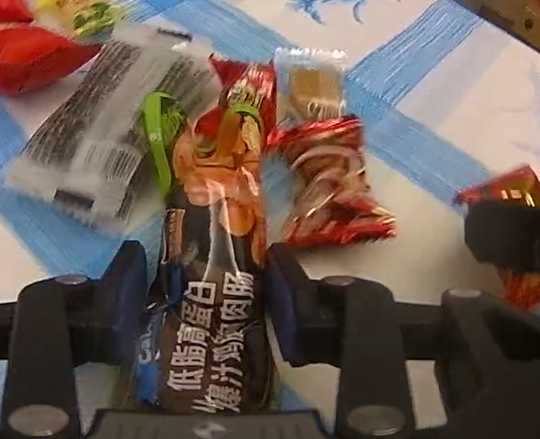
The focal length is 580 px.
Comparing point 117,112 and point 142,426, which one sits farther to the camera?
point 117,112

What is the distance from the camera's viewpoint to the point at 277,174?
0.202 m

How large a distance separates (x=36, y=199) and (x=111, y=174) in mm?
35

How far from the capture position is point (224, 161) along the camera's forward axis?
0.168 meters

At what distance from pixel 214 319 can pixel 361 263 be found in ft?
0.221

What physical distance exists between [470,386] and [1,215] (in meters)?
0.156

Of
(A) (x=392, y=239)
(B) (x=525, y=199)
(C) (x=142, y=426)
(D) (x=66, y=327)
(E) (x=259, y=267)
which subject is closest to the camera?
(C) (x=142, y=426)

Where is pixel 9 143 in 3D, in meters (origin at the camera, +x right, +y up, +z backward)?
(-0.095, 0.026, -0.195)

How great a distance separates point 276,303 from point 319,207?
0.204 feet

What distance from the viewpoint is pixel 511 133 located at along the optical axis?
22.7 centimetres

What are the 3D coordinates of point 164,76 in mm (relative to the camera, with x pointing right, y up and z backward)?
(-37, 50, -196)

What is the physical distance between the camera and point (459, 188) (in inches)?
8.15

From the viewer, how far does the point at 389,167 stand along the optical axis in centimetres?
21.0

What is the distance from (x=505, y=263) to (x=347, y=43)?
0.453 feet

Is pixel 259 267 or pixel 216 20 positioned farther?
pixel 216 20

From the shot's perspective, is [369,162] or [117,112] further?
[369,162]

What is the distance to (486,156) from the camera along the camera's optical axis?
21.8cm

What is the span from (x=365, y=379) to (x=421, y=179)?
0.144 metres

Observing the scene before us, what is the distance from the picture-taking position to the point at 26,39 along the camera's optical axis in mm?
189

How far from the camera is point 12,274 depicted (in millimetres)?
166

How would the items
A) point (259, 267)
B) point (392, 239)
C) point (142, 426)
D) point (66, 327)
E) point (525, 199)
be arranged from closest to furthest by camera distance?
1. point (142, 426)
2. point (66, 327)
3. point (259, 267)
4. point (525, 199)
5. point (392, 239)

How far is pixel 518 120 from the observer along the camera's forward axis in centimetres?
23.3

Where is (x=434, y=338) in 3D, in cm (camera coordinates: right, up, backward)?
(3.0, -2.2, -10.0)
